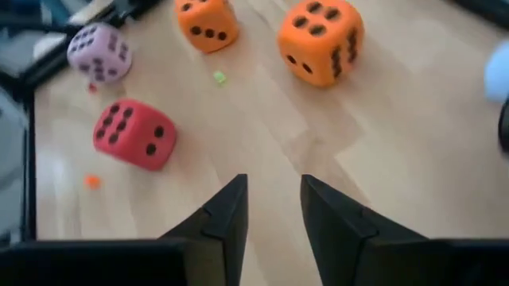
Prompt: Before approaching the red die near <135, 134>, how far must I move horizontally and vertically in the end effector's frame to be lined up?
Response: To line the gripper up with the red die near <135, 134> in its own frame, it should move 16.4 centimeters to the left and 5.3 centimeters down.

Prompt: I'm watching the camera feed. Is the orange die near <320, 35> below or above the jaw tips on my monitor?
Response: In the image, the orange die near <320, 35> is above the jaw tips.

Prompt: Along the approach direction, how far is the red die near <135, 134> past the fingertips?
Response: Looks like 22.1 centimeters.

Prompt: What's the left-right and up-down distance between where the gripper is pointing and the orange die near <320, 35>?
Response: Slide 6.4 centimeters to the right and 6.6 centimeters up.

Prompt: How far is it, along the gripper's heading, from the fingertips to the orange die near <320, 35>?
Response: Around 21.4 centimeters forward.

